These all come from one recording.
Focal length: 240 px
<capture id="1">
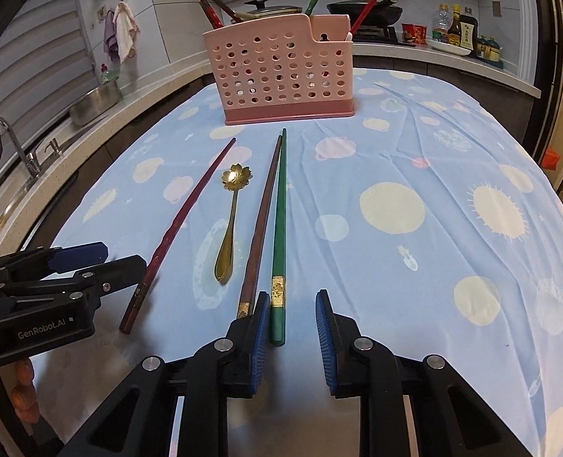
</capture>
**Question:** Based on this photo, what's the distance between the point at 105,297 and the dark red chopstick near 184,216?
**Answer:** Best guess: 101 mm.

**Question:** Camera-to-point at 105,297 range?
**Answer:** I'd estimate 153 mm.

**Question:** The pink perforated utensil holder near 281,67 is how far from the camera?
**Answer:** Close to 249 mm.

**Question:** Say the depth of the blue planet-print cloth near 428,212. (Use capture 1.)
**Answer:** I'd say 158 mm.

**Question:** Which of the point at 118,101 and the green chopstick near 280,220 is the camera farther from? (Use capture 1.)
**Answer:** the point at 118,101

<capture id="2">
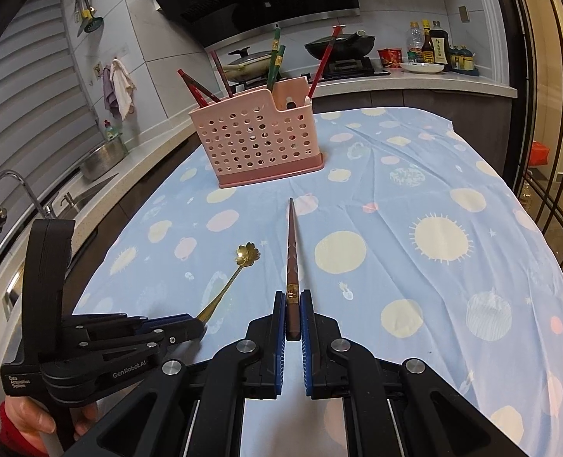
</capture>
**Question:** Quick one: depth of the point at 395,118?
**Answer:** 478 mm, roughly.

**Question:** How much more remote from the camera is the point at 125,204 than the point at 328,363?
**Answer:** Something like 507 mm.

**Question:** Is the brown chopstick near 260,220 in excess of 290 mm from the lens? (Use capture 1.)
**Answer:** no

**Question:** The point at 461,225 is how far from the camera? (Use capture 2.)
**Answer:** Looks like 207 mm.

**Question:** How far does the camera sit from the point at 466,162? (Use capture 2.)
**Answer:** The point at 466,162 sits about 289 mm away.

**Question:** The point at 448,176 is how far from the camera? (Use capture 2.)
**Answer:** The point at 448,176 sits about 273 mm away.

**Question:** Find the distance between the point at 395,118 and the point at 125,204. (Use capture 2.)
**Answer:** Somewhere around 733 mm.

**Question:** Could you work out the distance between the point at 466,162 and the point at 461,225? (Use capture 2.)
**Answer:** About 165 mm.

